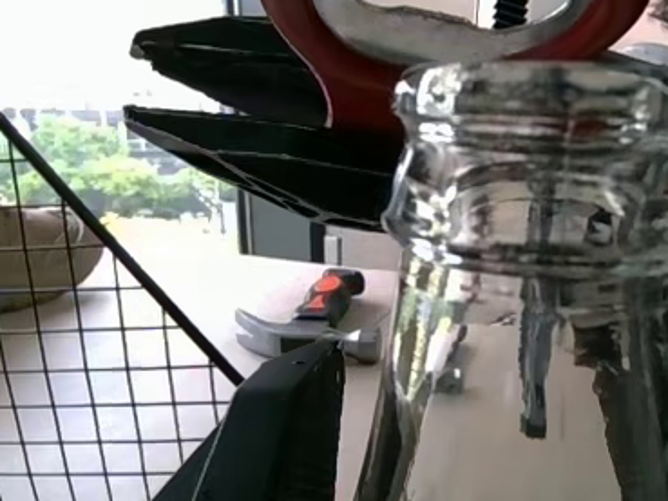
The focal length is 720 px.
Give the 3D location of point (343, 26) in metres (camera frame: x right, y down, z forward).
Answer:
(0.002, -0.030, 0.100)

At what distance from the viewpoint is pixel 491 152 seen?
0.07m

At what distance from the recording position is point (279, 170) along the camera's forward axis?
0.14 meters

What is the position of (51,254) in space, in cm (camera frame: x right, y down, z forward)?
(-21.1, 0.4, 57.5)

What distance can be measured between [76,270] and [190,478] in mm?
563

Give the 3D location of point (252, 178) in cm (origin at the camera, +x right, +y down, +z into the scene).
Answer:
(-1.4, -1.3, 13.6)

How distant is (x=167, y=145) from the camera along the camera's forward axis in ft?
0.45

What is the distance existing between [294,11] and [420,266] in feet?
0.14

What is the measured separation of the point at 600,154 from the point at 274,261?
0.61 meters

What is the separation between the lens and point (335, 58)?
103 mm

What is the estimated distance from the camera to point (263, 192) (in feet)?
0.46

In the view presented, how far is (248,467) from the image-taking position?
0.07 metres

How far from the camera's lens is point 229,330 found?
50.8 cm

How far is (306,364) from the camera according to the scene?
0.09 m

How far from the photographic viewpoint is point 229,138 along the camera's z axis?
0.14 metres

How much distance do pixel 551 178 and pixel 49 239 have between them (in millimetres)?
563

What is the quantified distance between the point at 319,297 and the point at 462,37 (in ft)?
1.35
